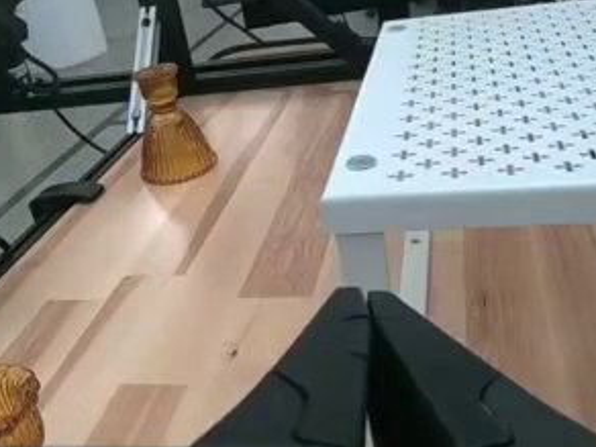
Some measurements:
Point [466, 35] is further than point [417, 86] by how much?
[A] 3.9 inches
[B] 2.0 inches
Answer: B
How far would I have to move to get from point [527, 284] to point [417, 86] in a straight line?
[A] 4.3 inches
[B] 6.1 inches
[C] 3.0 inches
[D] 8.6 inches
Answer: B
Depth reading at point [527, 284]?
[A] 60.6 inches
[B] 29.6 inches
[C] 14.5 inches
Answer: C
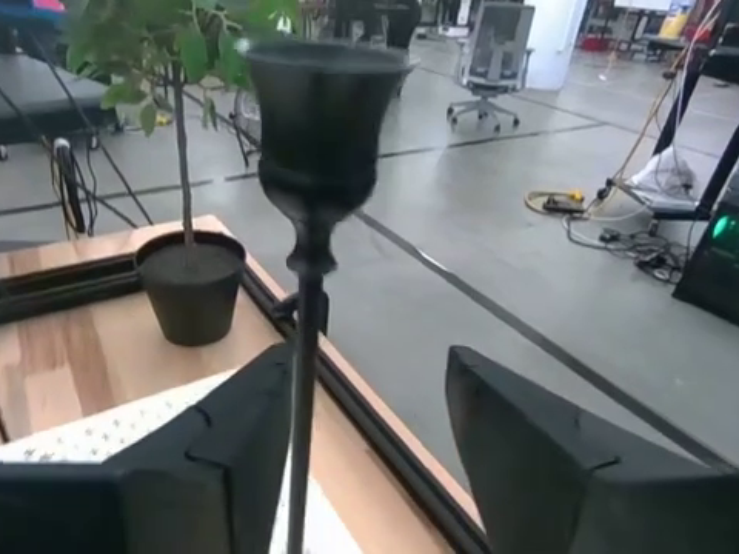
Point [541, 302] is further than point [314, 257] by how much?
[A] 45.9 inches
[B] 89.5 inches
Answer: B
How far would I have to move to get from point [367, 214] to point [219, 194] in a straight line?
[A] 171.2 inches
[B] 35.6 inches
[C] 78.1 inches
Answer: B
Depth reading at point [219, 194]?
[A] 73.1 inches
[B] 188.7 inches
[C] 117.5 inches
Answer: C
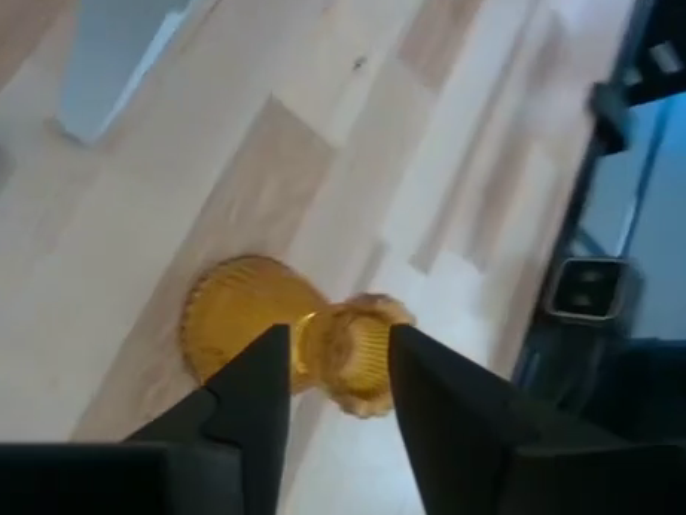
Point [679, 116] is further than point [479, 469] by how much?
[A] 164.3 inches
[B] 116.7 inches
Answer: B
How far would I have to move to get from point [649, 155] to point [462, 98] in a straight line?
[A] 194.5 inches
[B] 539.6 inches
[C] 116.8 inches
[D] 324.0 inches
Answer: C
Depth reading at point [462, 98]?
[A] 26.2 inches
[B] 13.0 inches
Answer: B
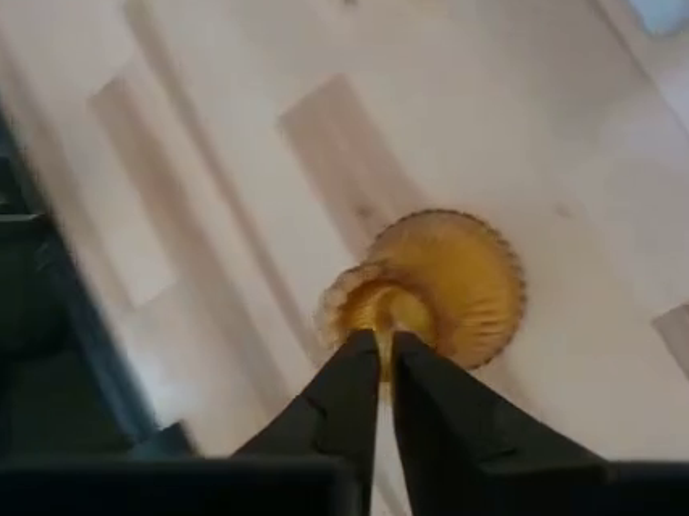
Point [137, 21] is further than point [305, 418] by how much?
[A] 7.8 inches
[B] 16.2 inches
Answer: A
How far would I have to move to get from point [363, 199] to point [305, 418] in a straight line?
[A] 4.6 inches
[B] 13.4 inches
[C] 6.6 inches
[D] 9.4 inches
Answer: C
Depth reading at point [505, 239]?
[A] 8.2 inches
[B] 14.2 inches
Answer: A
